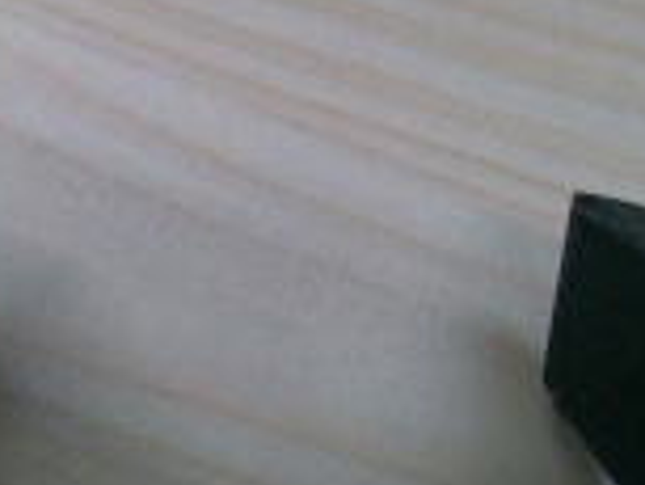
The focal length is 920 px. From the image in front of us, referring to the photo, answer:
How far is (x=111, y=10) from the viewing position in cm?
12.7

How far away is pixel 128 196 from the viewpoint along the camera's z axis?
0.115 meters

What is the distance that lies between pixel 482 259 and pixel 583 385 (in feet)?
0.079

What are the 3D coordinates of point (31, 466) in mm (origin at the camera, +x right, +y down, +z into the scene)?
(-32, 24, 98)

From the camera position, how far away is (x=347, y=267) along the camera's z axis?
11.5 centimetres

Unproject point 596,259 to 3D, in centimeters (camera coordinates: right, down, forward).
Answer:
(2.4, 0.1, 8.7)

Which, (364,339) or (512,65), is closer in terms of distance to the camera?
(364,339)

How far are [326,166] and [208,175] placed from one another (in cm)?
1.5

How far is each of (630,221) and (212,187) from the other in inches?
2.02

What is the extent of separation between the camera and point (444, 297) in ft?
0.377

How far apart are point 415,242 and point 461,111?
0.071 ft

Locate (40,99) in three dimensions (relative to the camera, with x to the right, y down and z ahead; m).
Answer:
(-0.038, -0.019, 0.119)

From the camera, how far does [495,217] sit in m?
0.121

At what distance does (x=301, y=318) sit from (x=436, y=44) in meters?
0.047

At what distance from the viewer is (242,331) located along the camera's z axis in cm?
10.9

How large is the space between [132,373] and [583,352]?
48 millimetres

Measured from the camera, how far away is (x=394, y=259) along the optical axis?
0.382 ft

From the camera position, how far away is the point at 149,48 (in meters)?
0.125

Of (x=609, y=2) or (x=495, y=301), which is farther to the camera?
(x=609, y=2)

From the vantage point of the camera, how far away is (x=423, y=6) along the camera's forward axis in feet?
0.445

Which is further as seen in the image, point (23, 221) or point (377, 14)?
point (377, 14)
